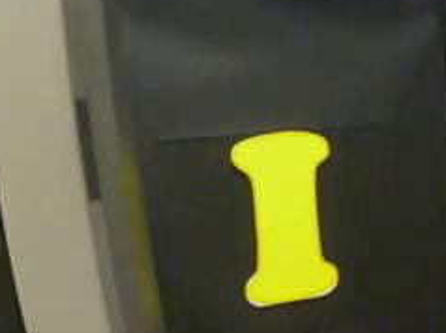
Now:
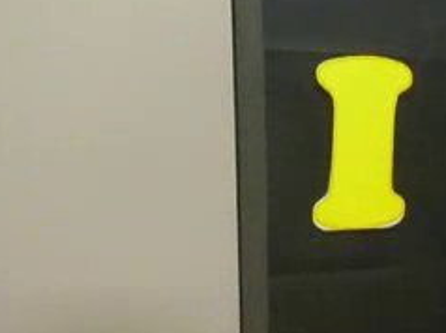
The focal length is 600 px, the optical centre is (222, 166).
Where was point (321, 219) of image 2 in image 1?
[254, 296]
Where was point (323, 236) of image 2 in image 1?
[258, 312]
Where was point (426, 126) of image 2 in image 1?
[349, 192]
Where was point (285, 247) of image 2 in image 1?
[219, 324]
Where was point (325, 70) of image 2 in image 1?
[240, 151]
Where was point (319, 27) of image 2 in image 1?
[230, 109]
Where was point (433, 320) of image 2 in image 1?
out of view
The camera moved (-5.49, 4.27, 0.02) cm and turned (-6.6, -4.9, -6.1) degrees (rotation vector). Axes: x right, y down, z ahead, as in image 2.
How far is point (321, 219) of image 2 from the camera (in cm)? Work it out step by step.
Match in image 1: (254, 296)
Lens distortion: too large to triangulate
Depth by eye ≈ 106.0 cm
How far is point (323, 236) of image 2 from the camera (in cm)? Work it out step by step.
Match in image 1: (258, 312)
Lens distortion: too large to triangulate
Depth by eye ≈ 106.6 cm
